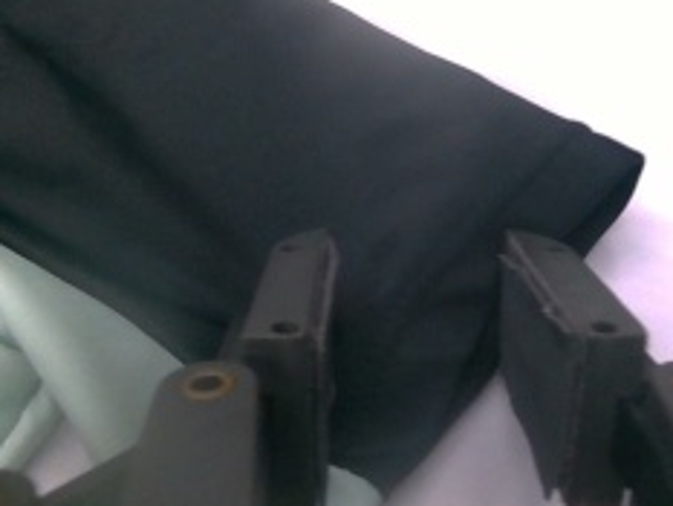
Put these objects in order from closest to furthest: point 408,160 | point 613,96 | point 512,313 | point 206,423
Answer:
point 206,423 < point 512,313 < point 408,160 < point 613,96

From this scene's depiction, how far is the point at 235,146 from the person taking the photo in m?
0.117

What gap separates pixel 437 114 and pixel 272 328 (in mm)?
58

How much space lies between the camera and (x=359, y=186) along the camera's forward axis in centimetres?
10.7

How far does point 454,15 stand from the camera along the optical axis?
14.8cm

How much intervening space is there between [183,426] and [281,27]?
0.334 feet

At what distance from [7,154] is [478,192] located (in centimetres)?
8.4

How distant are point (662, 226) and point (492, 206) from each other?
1.61 inches

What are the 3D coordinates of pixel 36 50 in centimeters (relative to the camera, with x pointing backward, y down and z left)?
(-13.9, -4.4, 6.6)

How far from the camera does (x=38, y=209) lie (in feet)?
0.354

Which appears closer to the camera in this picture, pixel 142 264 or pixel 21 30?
pixel 142 264

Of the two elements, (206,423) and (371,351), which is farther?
(371,351)

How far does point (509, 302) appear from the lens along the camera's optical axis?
0.284 ft

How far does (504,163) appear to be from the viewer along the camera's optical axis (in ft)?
0.331

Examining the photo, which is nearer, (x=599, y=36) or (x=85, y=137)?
(x=85, y=137)

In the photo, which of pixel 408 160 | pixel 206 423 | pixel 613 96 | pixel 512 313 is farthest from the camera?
pixel 613 96

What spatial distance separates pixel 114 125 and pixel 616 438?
0.332ft

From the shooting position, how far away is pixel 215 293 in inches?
3.88

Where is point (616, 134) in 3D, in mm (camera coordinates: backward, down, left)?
(-128, -25, -58)

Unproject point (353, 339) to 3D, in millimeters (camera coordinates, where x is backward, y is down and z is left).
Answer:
(-91, 12, -3)

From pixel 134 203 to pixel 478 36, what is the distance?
0.088 meters

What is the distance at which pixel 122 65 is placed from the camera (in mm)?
134

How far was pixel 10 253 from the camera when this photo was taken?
9.4cm
